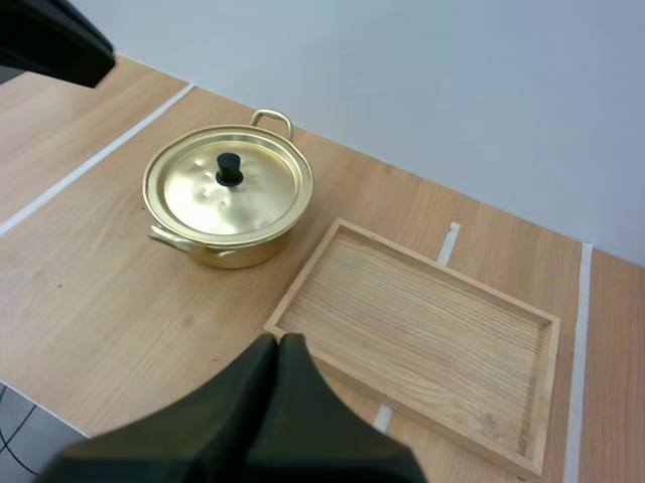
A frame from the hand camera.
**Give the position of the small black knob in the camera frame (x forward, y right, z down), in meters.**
[0.381, -0.093, -0.068]

